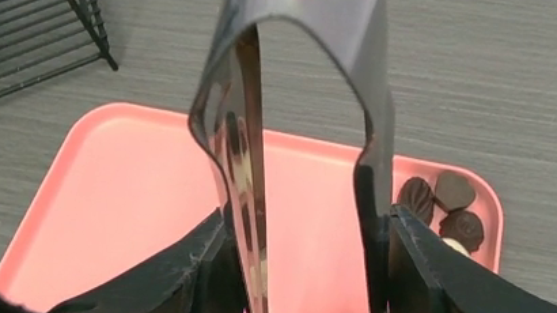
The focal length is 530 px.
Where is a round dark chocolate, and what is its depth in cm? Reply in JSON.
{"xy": [462, 225], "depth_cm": 33.1}
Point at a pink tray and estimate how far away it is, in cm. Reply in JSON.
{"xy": [127, 187], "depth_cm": 37.0}
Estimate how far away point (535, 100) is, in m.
0.390
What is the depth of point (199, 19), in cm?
44.2
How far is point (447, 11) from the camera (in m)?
0.433
